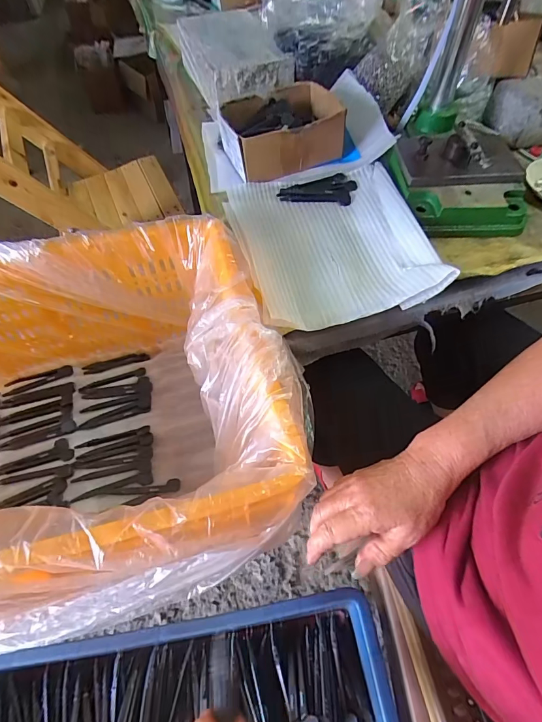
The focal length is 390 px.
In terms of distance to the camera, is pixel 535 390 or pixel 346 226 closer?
pixel 535 390

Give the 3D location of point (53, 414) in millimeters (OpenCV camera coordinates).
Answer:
(-300, 73, 538)

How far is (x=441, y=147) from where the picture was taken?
50.1 centimetres

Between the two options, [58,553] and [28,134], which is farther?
[28,134]

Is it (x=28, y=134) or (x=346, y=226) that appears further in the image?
(x=28, y=134)

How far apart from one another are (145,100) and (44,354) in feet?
4.93

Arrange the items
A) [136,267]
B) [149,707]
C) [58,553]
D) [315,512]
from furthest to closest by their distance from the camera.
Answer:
[136,267] > [149,707] > [315,512] > [58,553]

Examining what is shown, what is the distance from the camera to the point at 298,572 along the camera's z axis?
2.521ft

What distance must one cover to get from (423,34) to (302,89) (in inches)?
7.51

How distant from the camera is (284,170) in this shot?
0.58 m

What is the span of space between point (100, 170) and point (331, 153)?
2.310 ft

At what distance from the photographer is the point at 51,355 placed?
1.885ft

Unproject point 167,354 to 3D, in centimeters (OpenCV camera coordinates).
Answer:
(-16.1, -1.0, 60.7)

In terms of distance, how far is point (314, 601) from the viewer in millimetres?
416

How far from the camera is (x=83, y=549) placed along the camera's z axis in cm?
27.6

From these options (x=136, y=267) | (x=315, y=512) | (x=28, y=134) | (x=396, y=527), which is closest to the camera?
(x=396, y=527)

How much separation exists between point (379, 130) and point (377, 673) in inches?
25.65

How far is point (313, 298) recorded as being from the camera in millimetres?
435

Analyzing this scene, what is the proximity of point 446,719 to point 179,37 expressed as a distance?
103.5 cm

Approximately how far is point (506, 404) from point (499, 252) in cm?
24.6

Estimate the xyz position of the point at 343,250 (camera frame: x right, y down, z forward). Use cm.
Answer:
(9.0, -13.9, 48.8)

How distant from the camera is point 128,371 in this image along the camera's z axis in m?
0.59

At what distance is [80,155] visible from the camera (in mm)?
957
